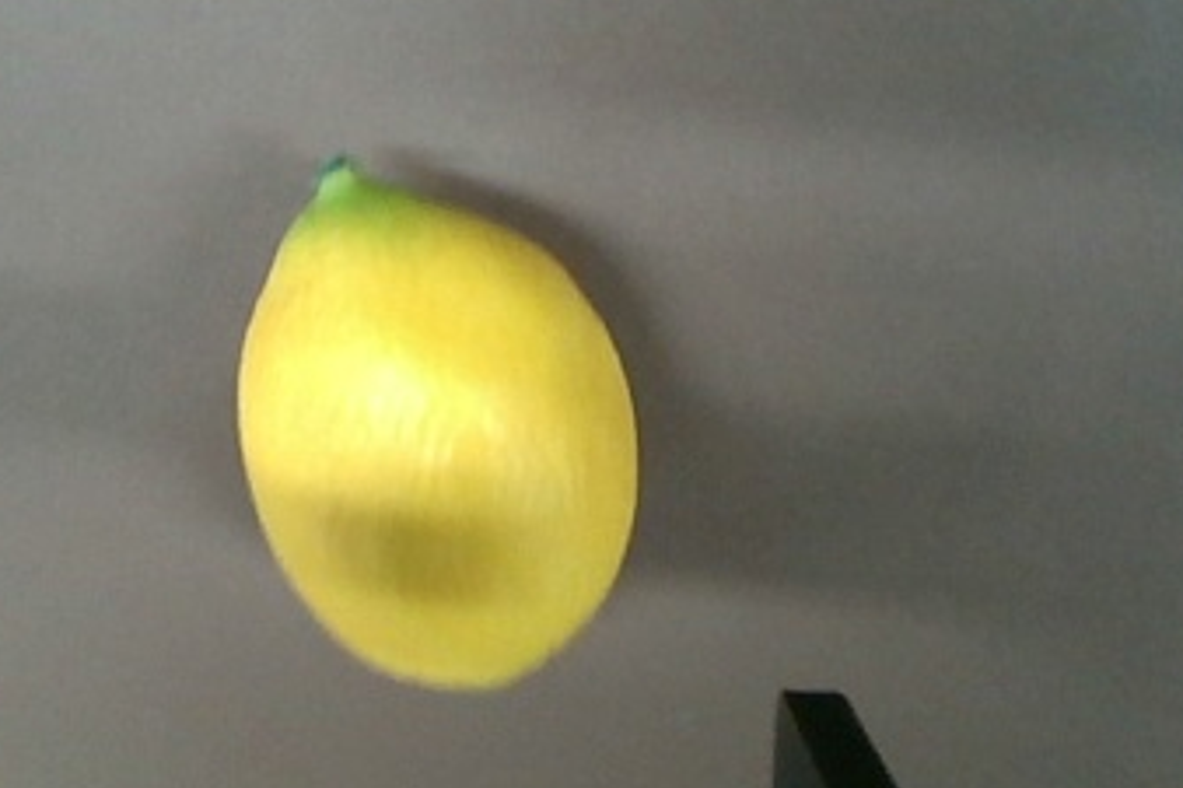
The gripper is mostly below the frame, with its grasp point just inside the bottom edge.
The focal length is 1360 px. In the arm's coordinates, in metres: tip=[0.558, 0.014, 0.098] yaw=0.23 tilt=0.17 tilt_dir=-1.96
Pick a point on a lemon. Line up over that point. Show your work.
Lemon: at (439, 429)
Spot straight below the gripper: (424, 583)
Error right in the picture ≈ 0.002 m
Error up in the picture ≈ 0.025 m
Picture right, in the arm's axes = (cos(yaw), sin(yaw)) = (cos(0.23), sin(0.23)) = (0.974, 0.228)
Picture up, in the arm's axes = (-sin(yaw), cos(yaw)) = (-0.228, 0.974)
Move = error right × picture right + error up × picture up = 0.002 × (0.974, 0.228) + 0.025 × (-0.228, 0.974) = (-0.004, 0.025) m
New position = tip + move = (0.558, 0.014) + (-0.004, 0.025) = (0.554, 0.039) m
Distance to move = √((-0.004)² + 0.025²) = 0.025 m
Lined up to begin with (within 0.02 m)? 0.025 ≥ 0.02, so no
